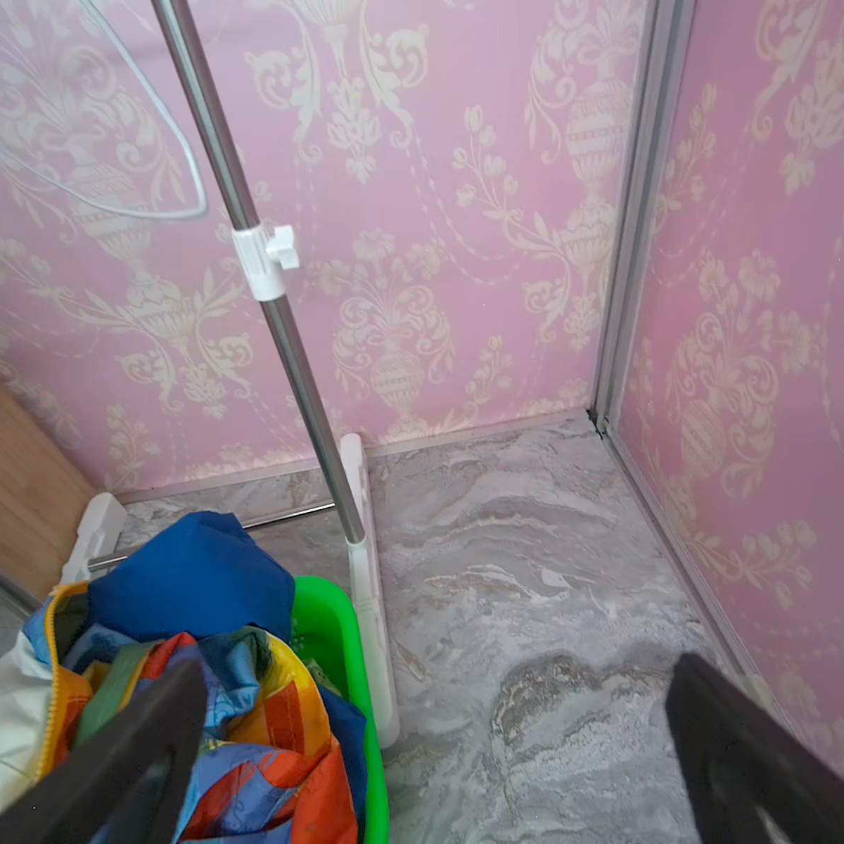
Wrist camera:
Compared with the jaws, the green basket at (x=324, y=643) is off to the left.
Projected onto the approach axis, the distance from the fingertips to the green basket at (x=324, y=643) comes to 0.28 m.
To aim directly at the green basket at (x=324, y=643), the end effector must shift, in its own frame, down.
